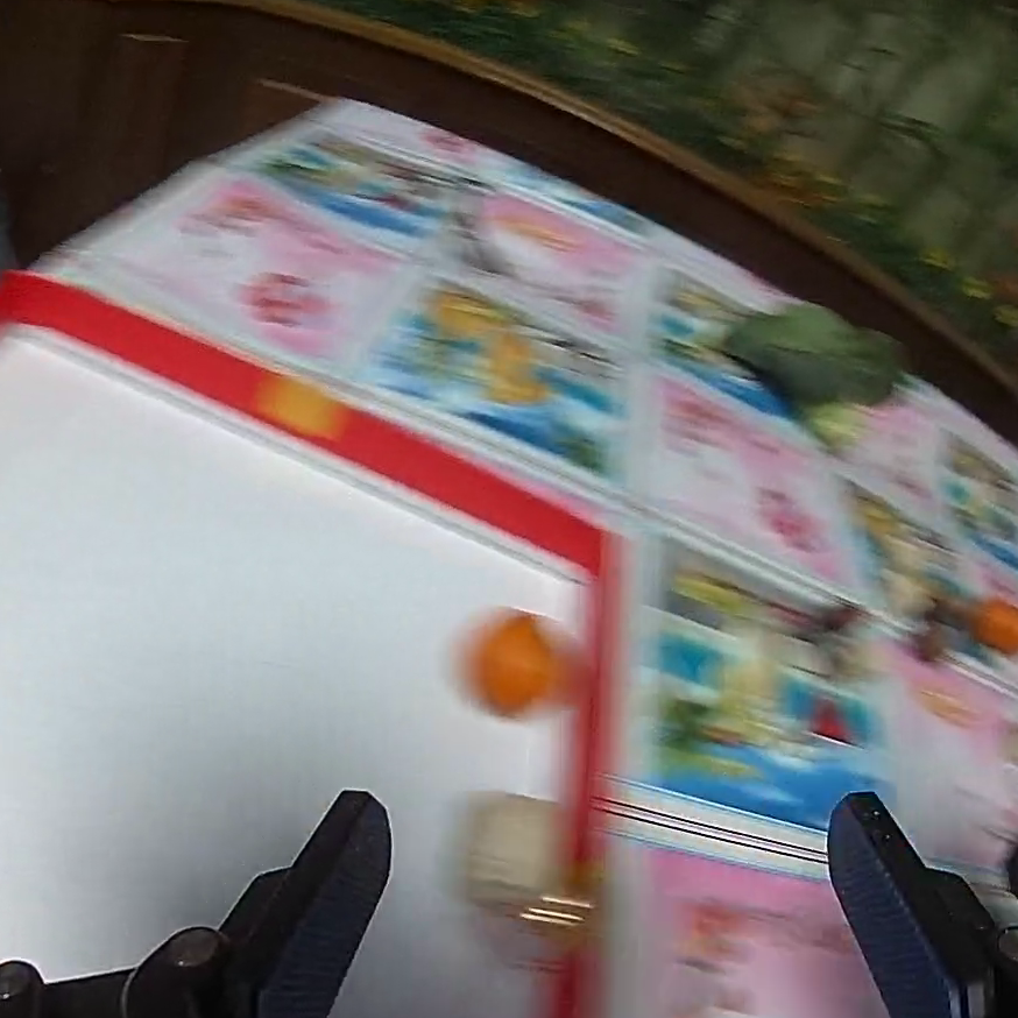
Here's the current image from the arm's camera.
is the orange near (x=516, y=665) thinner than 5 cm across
Yes
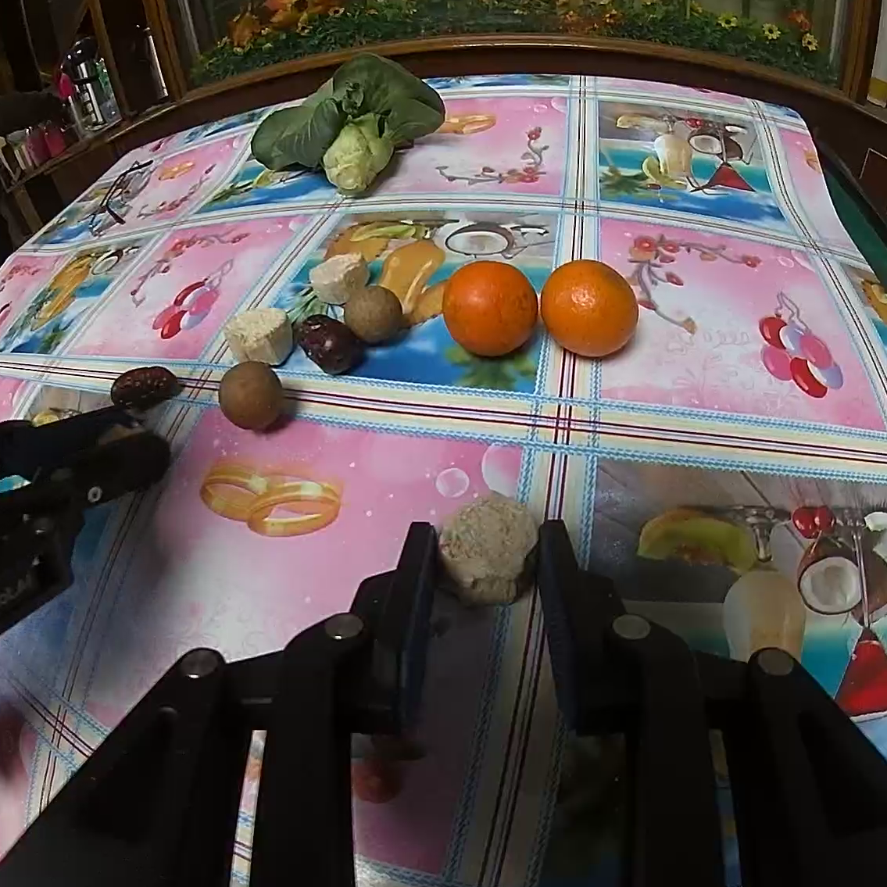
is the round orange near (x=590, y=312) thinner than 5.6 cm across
Yes
